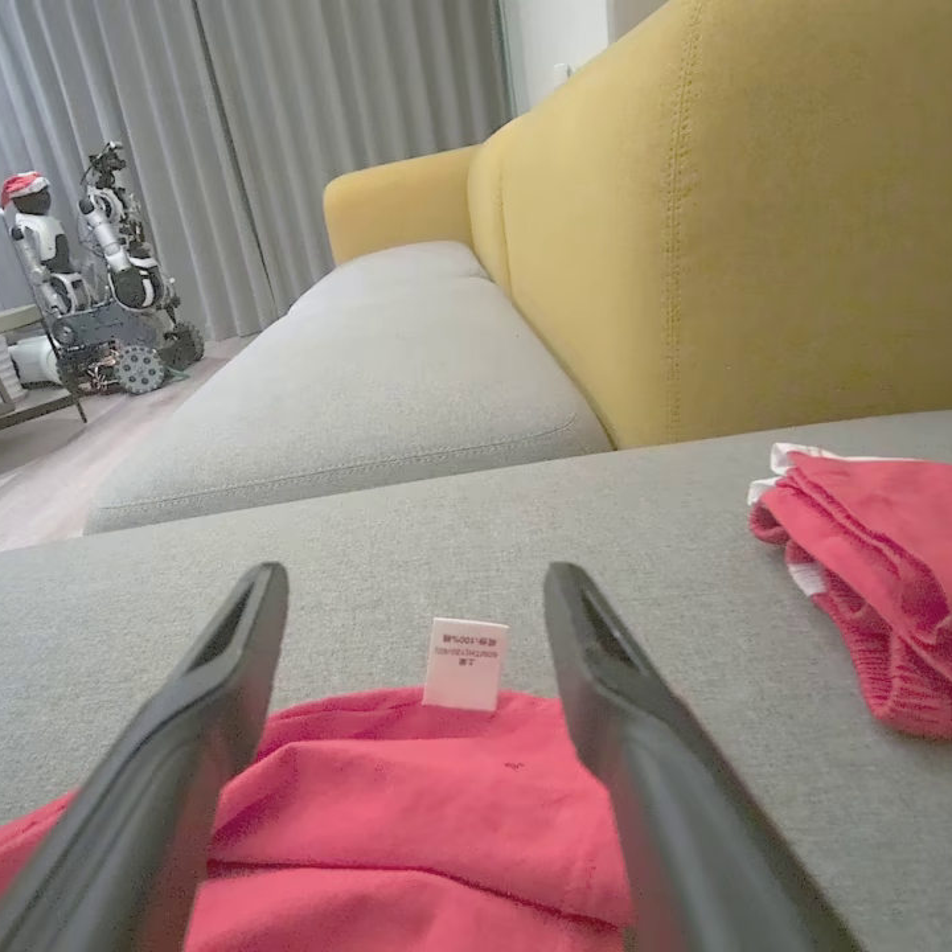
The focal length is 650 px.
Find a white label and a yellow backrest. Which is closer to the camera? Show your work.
White label: at (467, 643), depth: about 22.6 cm
Yellow backrest: at (755, 206), depth: about 47.6 cm
Depths: 22.6 < 47.6
Closer to the camera: white label
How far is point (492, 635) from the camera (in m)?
0.23
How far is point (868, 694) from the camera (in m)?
0.21
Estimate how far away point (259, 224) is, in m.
3.45
